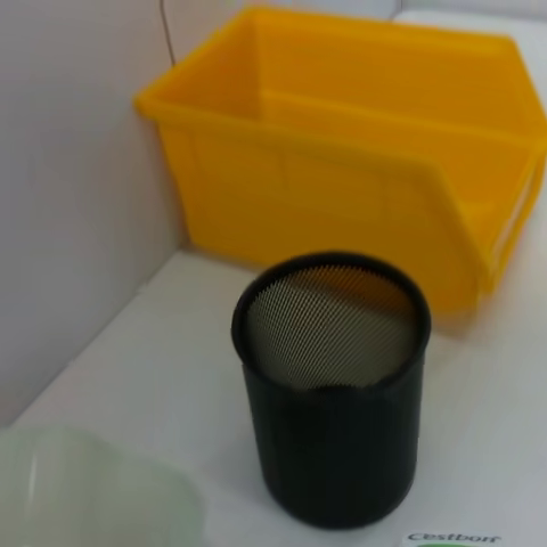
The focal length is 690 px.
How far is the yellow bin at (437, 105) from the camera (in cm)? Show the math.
Physical span ≈ 25.2 cm
Edge pixels: (147, 88), (537, 192)
Apparent span = √((537 − 147)² + (192 − 88)²) = 404 px
Distance from the camera = focal length × physical span / apparent span = 690 × 25.2 / 404 = 43.0 cm
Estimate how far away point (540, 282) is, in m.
0.440
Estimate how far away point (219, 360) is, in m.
0.415
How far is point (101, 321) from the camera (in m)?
0.438
